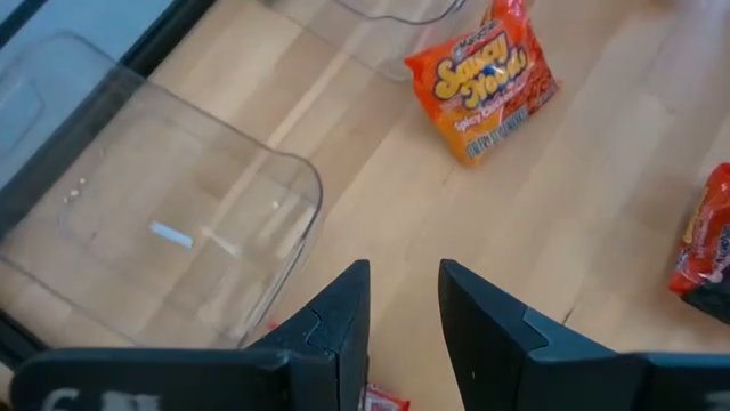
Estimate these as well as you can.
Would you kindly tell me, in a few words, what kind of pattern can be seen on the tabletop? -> Light wood grain in strips
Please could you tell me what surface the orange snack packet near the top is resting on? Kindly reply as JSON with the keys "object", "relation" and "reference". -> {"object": "orange snack packet", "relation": "on", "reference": "wooden surface"}
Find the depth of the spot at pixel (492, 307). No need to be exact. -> around 7 cm
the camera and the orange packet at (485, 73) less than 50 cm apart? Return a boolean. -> true
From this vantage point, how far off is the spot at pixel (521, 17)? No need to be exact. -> around 32 cm
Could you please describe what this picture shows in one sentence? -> A black two-fingered gripper is held over a light wooden surface with clear plastic containers and a few brightly coloured snack packets on it.
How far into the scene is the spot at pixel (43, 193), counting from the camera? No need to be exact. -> around 34 cm
